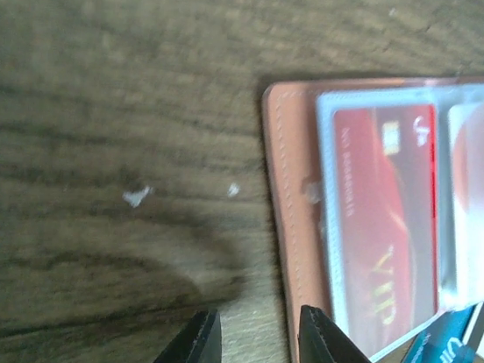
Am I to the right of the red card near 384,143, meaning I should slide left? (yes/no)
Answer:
No.
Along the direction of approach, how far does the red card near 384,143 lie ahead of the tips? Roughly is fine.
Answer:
Looks like 4 cm.
